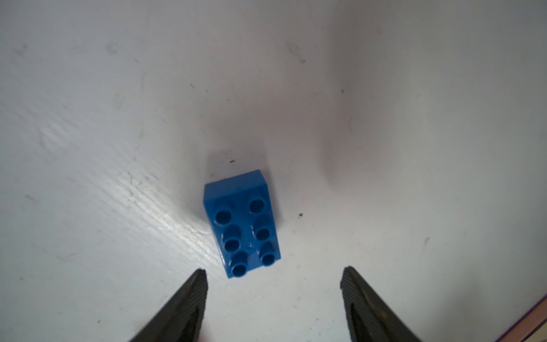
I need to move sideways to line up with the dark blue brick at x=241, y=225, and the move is 16 mm to the left.
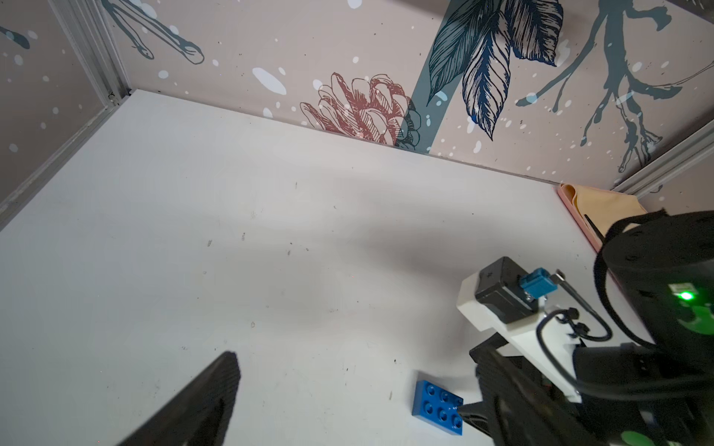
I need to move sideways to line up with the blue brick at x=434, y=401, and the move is 83 mm to the right.
